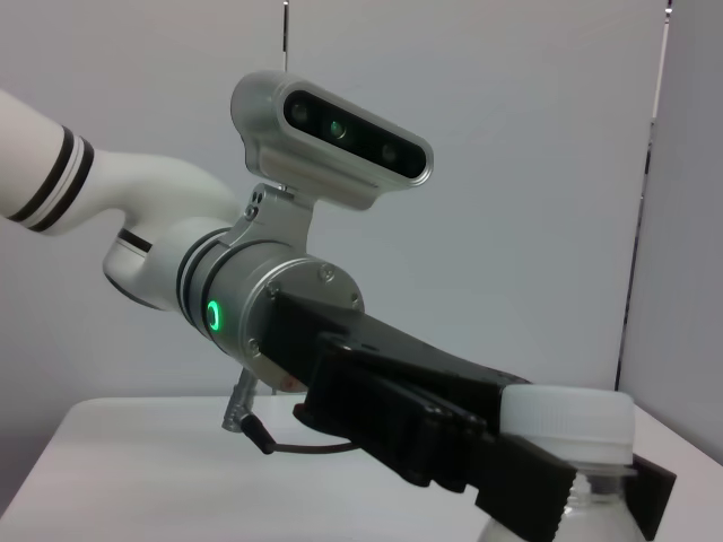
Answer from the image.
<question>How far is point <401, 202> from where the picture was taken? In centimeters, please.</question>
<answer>70.9 centimeters</answer>
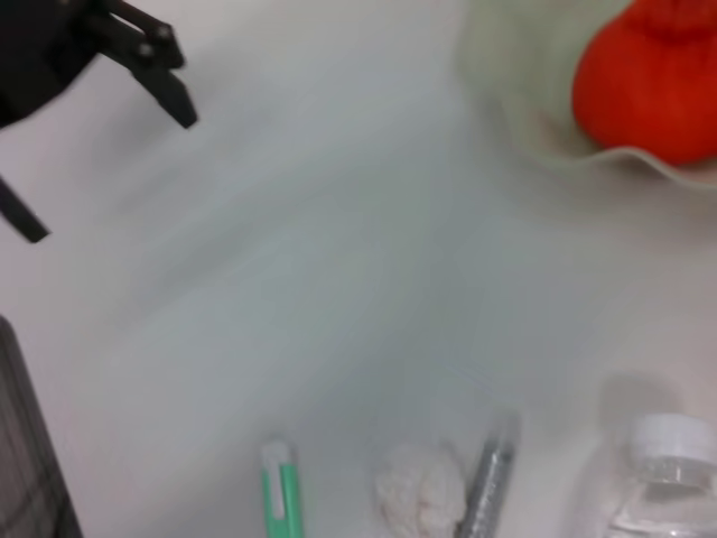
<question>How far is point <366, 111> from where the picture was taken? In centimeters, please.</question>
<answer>43.2 centimeters</answer>
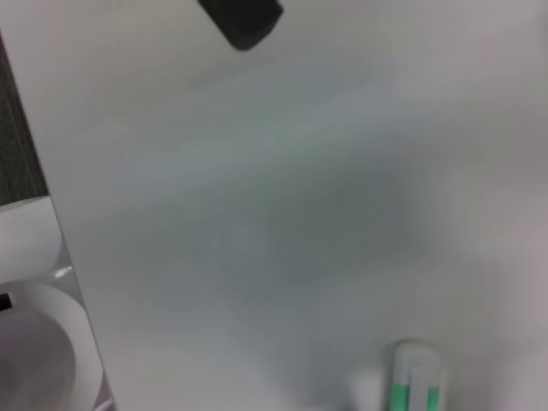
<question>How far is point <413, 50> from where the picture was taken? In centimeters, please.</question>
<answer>18.6 centimeters</answer>
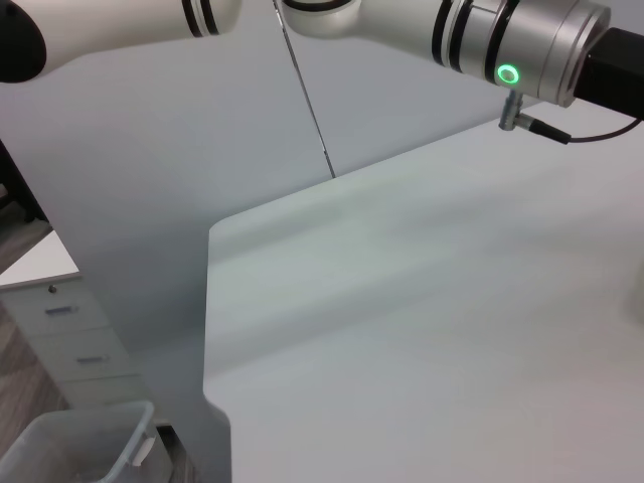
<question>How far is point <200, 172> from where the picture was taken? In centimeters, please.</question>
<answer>85.6 centimeters</answer>
